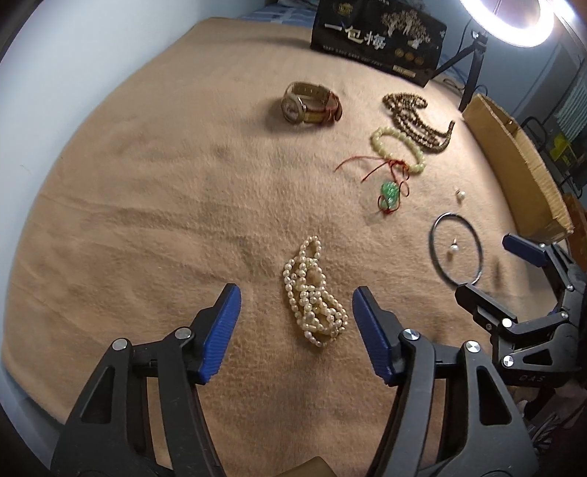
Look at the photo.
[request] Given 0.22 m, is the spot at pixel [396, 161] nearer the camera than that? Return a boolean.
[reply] true
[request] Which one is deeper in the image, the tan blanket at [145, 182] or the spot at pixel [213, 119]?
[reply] the spot at pixel [213, 119]
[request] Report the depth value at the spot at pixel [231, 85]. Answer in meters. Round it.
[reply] 0.21 m
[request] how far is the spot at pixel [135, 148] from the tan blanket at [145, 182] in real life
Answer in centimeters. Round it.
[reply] 5 cm
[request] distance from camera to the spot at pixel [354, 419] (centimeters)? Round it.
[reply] 10 cm
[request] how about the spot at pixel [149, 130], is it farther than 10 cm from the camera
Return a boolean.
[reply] true
